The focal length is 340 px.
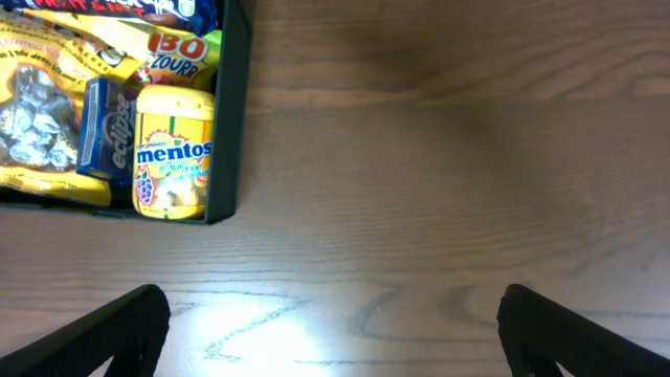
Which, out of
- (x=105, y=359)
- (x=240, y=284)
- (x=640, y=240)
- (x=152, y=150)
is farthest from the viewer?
(x=640, y=240)

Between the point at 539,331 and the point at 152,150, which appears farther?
the point at 152,150

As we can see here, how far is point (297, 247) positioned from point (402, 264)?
103 mm

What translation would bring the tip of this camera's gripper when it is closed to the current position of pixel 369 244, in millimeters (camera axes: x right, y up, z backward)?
(36, -21, -235)

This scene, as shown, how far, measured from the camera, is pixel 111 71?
0.894ft

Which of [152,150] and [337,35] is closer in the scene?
[152,150]

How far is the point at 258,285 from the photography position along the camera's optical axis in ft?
1.06

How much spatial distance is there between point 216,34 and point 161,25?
0.04 meters

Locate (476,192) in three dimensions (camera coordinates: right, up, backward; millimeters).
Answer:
(143, -5, -336)

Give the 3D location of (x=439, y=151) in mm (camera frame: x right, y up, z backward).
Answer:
(105, 35, -334)

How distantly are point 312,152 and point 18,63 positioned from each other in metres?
0.23

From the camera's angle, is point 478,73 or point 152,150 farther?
point 478,73

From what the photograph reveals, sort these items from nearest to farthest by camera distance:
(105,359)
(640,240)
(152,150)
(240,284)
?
(105,359)
(152,150)
(240,284)
(640,240)

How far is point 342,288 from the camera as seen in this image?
0.33 meters

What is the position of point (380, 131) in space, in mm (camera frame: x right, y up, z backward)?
(47, 54, -330)

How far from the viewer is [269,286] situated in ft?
1.07

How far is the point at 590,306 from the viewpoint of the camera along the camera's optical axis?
341 mm

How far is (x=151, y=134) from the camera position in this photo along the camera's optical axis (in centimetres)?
23.7

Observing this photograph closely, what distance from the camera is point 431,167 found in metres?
0.33

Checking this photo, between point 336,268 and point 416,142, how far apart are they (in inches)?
5.69

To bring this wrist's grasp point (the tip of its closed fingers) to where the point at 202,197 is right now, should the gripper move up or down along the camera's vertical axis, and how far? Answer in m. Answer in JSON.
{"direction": "up", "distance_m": 0.027}

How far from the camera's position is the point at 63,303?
0.32 meters

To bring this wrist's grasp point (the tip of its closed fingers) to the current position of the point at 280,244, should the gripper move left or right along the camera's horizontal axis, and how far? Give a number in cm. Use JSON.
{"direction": "left", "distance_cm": 4.9}

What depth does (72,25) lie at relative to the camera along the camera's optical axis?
257 mm

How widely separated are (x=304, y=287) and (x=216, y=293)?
0.274ft

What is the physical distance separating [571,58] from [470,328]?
29.0 cm

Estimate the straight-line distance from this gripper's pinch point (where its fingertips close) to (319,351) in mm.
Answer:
264
